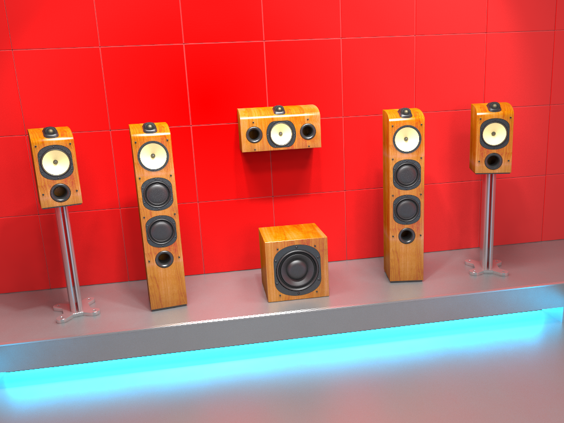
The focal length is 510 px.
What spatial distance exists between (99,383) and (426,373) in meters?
1.68

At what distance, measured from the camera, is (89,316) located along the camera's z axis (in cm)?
285

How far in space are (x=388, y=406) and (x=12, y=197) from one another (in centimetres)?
253

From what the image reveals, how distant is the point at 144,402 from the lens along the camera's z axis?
243 cm

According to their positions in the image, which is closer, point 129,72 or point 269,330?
point 269,330

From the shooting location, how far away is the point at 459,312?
9.50 feet

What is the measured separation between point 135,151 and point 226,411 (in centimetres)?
138

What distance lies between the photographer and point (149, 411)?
2352 millimetres

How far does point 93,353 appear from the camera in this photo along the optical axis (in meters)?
2.63

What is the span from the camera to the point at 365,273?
3288mm

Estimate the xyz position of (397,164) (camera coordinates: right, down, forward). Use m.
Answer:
(0.67, -0.27, 2.94)

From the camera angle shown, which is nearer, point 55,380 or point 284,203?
point 55,380

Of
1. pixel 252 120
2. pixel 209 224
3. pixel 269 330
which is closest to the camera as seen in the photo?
pixel 269 330

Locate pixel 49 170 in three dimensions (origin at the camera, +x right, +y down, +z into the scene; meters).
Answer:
(-1.21, -0.22, 2.64)

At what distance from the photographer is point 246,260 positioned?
11.4ft

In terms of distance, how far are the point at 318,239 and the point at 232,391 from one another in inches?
36.8

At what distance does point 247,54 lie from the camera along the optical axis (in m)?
3.19

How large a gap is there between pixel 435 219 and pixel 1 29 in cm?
303

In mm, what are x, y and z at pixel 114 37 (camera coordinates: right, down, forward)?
(-1012, -1049, 3062)

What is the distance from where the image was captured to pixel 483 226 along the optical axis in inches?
124

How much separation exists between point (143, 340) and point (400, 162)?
173cm

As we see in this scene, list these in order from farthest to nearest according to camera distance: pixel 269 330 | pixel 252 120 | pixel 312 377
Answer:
pixel 252 120, pixel 269 330, pixel 312 377

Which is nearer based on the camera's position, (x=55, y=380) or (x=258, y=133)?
(x=55, y=380)
